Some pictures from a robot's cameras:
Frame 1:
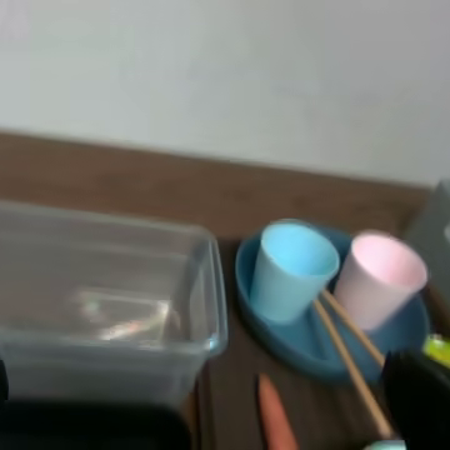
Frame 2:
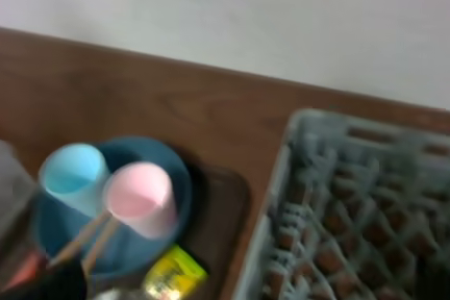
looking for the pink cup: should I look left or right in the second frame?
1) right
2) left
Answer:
2
